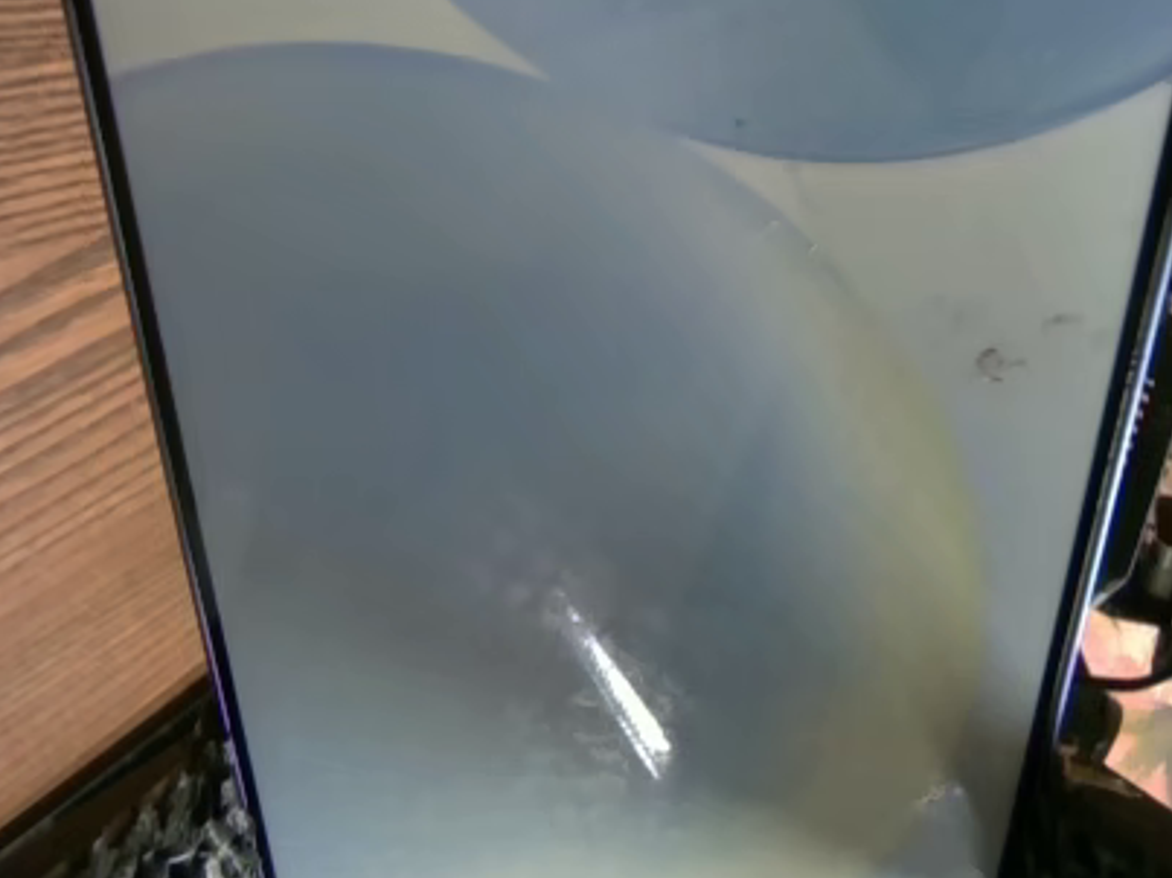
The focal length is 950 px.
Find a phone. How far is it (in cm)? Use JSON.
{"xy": [647, 219], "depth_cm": 6.8}
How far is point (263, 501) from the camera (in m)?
0.078
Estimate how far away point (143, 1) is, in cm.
6.2
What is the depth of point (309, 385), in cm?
7.4
